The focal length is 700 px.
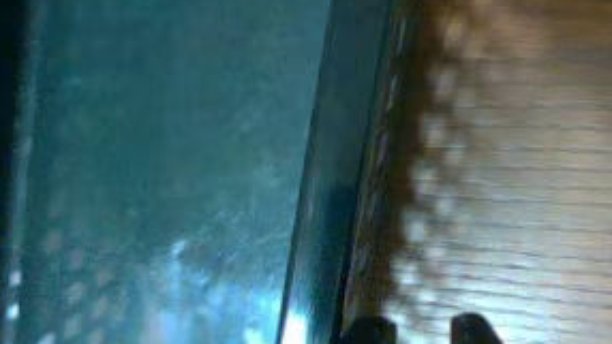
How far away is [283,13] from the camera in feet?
0.565

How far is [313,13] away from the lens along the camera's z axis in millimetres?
169

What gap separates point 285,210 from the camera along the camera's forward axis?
18.1cm

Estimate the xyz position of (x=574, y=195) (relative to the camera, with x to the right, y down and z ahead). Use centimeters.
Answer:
(6.4, 0.6, 15.8)

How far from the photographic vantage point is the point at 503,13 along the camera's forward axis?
15.6 centimetres

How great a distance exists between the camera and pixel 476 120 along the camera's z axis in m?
0.163

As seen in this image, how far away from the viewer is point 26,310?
213mm

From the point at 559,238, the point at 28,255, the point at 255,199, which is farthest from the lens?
the point at 28,255

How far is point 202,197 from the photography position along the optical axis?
7.44 inches

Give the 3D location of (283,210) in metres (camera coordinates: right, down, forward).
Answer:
(-0.005, 0.009, 0.181)

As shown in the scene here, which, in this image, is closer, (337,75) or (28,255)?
(337,75)

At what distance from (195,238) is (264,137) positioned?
34mm

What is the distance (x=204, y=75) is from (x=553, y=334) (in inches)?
4.29

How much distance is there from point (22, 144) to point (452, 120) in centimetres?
11.8

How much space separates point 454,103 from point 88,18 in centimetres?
9.9

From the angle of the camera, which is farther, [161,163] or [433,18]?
[161,163]

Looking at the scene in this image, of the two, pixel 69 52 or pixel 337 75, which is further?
pixel 69 52

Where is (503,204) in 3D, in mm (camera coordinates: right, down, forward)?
(48, 8, 165)

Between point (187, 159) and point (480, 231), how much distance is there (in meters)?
0.078

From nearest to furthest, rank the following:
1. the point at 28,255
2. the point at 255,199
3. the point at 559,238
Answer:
the point at 559,238, the point at 255,199, the point at 28,255

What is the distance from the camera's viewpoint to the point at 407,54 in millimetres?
166

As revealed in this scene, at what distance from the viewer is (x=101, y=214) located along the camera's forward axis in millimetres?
200

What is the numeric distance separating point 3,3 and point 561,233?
156mm
